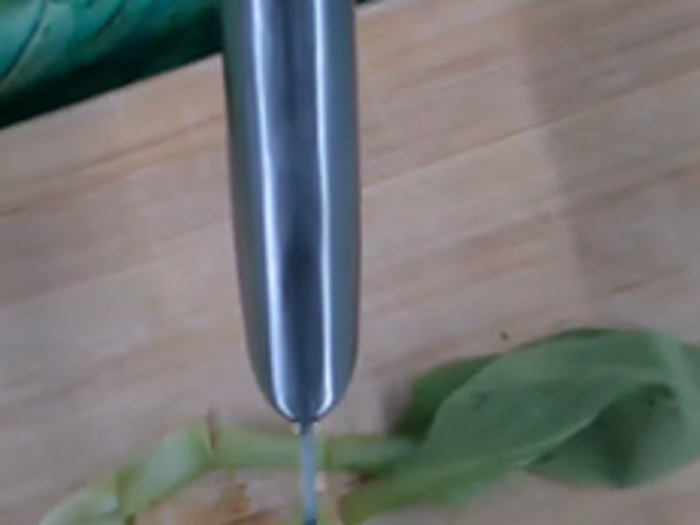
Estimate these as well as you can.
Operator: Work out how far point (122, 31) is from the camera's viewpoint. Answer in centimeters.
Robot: 29.0cm
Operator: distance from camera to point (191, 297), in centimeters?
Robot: 29.4cm
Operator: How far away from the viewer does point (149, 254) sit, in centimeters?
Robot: 29.4cm
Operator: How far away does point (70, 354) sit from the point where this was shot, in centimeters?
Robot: 29.4cm
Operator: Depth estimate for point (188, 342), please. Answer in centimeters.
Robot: 29.4cm
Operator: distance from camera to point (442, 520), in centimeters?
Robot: 29.4cm
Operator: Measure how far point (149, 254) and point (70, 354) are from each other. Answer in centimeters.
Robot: 2.7cm
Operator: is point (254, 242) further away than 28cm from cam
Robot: no
